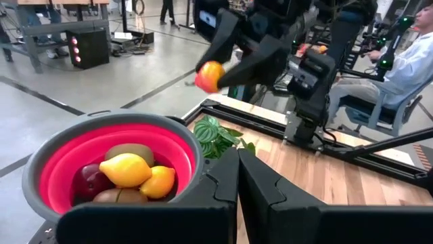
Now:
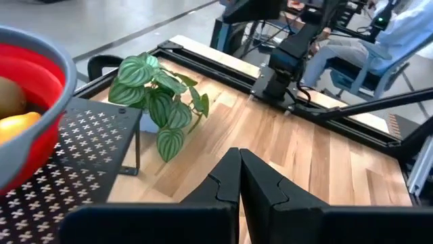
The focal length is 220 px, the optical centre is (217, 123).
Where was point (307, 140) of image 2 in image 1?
[340, 176]
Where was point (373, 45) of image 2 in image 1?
[383, 83]
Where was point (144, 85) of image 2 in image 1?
[212, 141]
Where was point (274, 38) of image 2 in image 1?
[284, 81]
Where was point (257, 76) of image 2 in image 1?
[285, 123]
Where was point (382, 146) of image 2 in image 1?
[410, 177]
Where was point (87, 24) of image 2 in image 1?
[118, 83]
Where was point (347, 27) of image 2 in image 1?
[354, 69]
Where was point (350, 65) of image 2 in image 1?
[363, 102]
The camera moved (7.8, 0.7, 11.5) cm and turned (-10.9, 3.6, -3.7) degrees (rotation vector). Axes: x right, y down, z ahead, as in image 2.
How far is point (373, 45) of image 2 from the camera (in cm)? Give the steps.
Same point in image 1: (383, 83)
Lens distortion: small
Corrected for the turn = (383, 83) rotated by (10.9, -3.6, 3.7) degrees = (373, 51)
Disparity in y = 51 − 45 = 6 px, too small to triangulate
Estimated depth ≈ 136.1 cm
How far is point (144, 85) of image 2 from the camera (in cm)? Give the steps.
Same point in image 1: (212, 141)
Lens distortion: small
Corrected for the turn = (212, 141) rotated by (10.9, -3.6, 3.7) degrees = (198, 98)
Disparity in x = 198 − 144 = 54 px
Pixels from centre = 198 − 217 = -19 px
Depth = (focal length × move right − pixels from centre × move ahead) / disparity = (220 × 7.8 − (-19) × 11.5) / 54 = (1716 − (-218.5)) / 54 = 1934.5 / 54 = 35.8 cm
